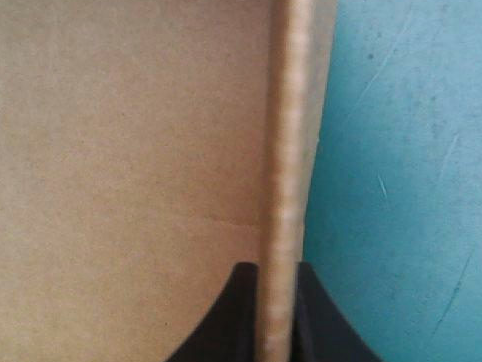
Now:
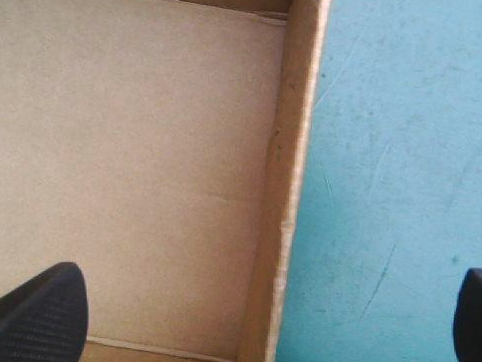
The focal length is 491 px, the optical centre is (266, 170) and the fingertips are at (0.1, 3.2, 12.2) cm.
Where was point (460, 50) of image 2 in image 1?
out of view
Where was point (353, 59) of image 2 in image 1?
[407, 33]
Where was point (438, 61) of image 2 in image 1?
out of view
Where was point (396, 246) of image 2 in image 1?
[472, 256]
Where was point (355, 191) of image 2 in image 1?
[417, 193]
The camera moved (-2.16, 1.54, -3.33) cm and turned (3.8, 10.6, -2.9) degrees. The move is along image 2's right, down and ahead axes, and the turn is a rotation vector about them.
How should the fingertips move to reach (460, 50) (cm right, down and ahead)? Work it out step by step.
Match in image 1: out of view, so can't triangulate
Depth ≈ 25.2 cm
Right of the camera = (x − centre x) × depth / focal length = (460 − 266) × 25.2 / 491 = 10.0 cm
Down from the camera = (y − centre y) × depth / focal length = (50 − 170) × 25.2 / 491 = -6.2 cm
Offset = (right, down, depth) − fingertips = (10.0, -6.2, 25.2) − (0.1, 3.2, 12.2) = (9.9, -9.4, 13.0) cm
Between the fingers? no
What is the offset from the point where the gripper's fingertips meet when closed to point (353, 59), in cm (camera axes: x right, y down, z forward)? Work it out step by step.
Match in image 1: (407, 33)
Lens distortion: small
Without the rotation = (407, 33) rotated by (-3.8, -10.6, 2.9) degrees = (317, 76)
Shift in x = 317 − 353 = -36 px
Pixels from centre = 317 − 266 = 51 px
Depth = (focal length × move right − pixels from centre × move ahead) / shift = (491 × (-2.16) − 51 × (-3.33)) / (-36) = (-1060.56 − (-169.83)) / (-36) = -890.73 / (-36) = 24.7 cm
Right of the camera = (x − centre x) × depth / focal length = (353 − 266) × 24.7 / 491 = 4.4 cm
Down from the camera = (y − centre y) × depth / focal length = (59 − 170) × 24.7 / 491 = -5.6 cm
Offset = (right, down, depth) − fingertips = (4.4, -5.6, 24.7) − (0.1, 3.2, 12.2) = (4.3, -8.8, 12.5) cm
Between the fingers? no
